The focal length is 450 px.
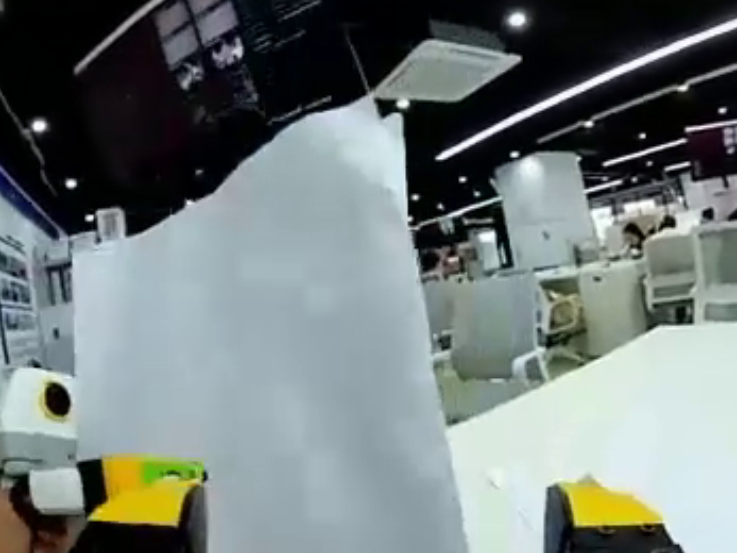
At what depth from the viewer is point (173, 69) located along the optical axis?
0.694 meters

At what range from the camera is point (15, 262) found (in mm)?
3013

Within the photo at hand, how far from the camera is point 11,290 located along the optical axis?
9.298 feet

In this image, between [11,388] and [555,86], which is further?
[555,86]

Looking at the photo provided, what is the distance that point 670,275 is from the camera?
2.927 metres

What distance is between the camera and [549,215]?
5782 mm

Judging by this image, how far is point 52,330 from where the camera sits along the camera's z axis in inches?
133.63

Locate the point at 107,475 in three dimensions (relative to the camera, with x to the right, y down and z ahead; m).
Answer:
(-0.121, 0.090, 0.165)

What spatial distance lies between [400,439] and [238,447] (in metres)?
0.073

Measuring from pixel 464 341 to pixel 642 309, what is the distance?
2117 mm

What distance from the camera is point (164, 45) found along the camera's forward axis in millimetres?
677

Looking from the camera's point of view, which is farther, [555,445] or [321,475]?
[555,445]

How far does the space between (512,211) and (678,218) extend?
9.396 feet

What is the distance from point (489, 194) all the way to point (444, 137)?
3.957 feet

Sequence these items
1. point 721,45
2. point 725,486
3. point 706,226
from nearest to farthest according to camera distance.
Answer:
point 725,486 → point 706,226 → point 721,45

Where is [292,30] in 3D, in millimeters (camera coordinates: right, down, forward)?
(-119, -382, 613)

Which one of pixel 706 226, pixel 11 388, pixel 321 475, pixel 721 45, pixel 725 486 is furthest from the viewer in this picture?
pixel 721 45

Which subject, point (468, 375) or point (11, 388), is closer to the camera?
point (11, 388)

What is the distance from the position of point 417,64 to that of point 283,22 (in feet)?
8.733

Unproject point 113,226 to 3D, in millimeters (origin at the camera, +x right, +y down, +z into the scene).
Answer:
(-2721, -548, 4205)

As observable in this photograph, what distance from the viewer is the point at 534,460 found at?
0.453 metres

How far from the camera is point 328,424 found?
179 mm

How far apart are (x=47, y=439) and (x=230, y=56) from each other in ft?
2.126
